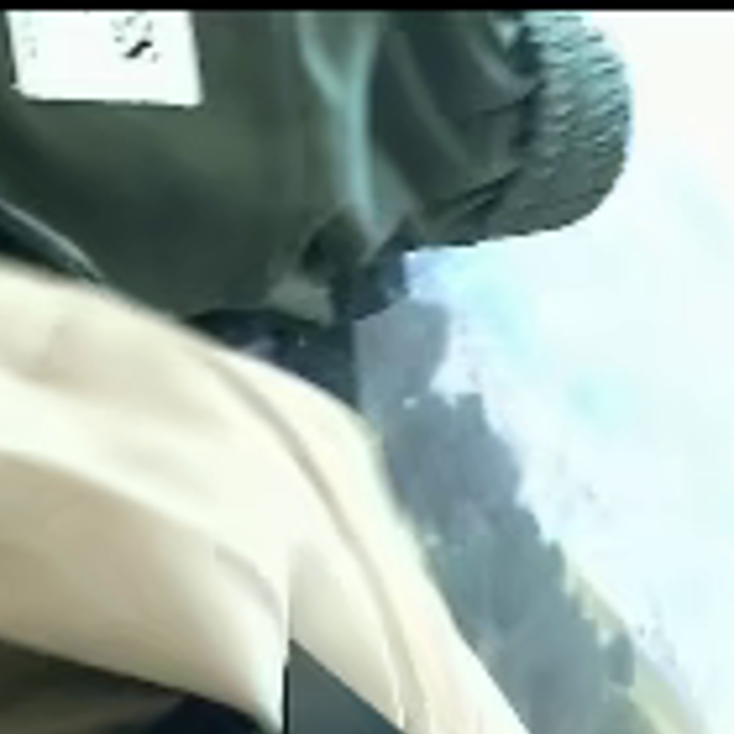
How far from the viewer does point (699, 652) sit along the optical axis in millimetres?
442

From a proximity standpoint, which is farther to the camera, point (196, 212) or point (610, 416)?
point (610, 416)

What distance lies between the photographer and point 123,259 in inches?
8.43

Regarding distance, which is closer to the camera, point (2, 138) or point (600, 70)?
point (2, 138)

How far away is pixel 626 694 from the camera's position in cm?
41.6

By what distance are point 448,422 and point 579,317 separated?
0.08 metres

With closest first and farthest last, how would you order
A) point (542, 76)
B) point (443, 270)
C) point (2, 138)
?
1. point (2, 138)
2. point (542, 76)
3. point (443, 270)

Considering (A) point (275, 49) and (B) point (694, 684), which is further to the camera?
(B) point (694, 684)

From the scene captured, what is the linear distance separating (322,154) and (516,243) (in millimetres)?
211

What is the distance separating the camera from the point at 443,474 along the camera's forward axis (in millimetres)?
388

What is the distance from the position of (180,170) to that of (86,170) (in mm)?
18

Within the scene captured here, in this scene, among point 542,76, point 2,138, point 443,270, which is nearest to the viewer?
point 2,138

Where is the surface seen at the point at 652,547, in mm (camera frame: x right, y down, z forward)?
(98, 63, 440)

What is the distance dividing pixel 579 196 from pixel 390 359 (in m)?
0.09

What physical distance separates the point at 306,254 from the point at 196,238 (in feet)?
0.12

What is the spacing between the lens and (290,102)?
224 millimetres

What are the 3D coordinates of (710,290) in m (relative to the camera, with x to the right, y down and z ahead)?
(0.127, -0.028, 0.485)

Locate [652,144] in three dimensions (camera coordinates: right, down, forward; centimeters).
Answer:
(10.5, -8.2, 48.5)

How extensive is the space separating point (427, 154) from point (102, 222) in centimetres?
9.1

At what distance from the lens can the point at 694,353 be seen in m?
0.47

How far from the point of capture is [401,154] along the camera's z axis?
270 mm

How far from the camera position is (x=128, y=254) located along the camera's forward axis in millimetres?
214

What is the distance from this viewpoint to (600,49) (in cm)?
30.6
